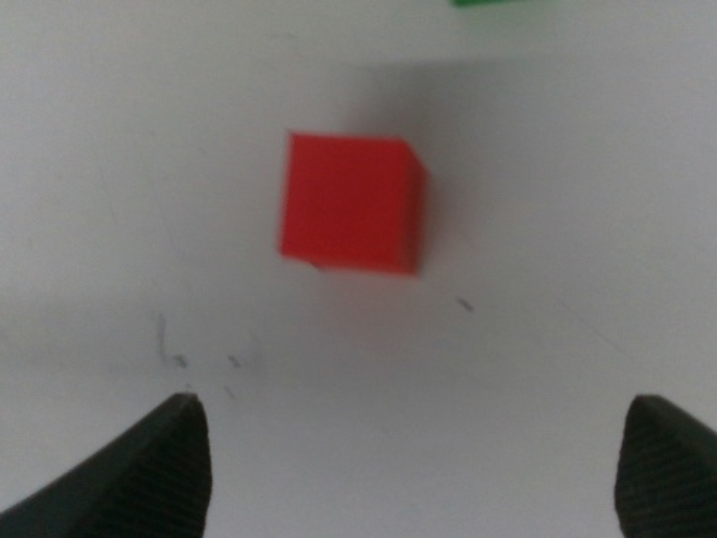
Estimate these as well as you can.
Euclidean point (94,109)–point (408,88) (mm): 169
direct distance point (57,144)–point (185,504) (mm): 308
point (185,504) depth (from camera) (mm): 107
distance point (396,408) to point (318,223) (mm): 97
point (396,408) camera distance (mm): 307
